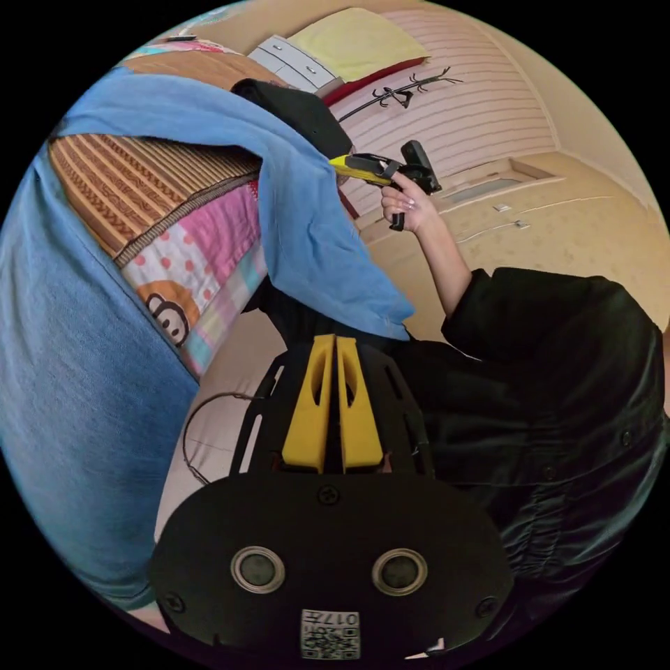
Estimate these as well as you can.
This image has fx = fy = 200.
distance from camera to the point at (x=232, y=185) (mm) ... 185
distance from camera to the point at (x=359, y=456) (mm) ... 62
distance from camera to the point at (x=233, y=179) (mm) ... 183
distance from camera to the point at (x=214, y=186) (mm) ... 161
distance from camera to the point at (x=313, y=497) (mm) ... 46
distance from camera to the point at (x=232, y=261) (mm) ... 214
